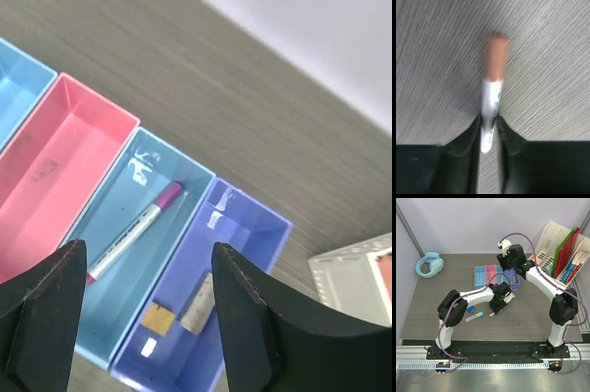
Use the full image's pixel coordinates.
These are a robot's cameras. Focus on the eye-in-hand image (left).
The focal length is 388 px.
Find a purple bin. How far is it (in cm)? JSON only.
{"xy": [241, 233], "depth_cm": 37.6}
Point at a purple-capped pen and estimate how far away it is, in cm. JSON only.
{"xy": [134, 229], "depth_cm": 35.1}
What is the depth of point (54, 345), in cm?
10.3
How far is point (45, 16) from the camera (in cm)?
39.0
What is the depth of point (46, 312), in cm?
9.5
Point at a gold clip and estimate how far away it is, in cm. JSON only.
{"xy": [155, 315], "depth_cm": 33.5}
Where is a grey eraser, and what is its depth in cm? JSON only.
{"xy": [198, 303], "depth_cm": 34.5}
